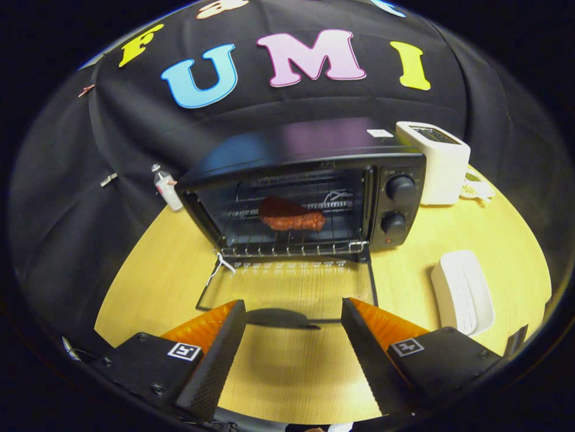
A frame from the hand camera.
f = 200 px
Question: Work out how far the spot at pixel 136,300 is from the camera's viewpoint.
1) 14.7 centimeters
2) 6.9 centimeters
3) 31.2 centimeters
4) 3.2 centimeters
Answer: 3

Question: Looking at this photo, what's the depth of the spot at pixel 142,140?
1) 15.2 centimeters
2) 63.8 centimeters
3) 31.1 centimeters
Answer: 2

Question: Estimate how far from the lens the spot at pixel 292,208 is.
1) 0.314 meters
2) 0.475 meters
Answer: 1

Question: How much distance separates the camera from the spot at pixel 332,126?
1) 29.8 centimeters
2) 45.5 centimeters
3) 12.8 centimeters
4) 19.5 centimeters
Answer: 1

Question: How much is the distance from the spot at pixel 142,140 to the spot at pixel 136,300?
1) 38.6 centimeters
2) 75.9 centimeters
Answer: 2

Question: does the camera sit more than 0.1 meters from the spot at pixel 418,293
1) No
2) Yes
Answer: 2

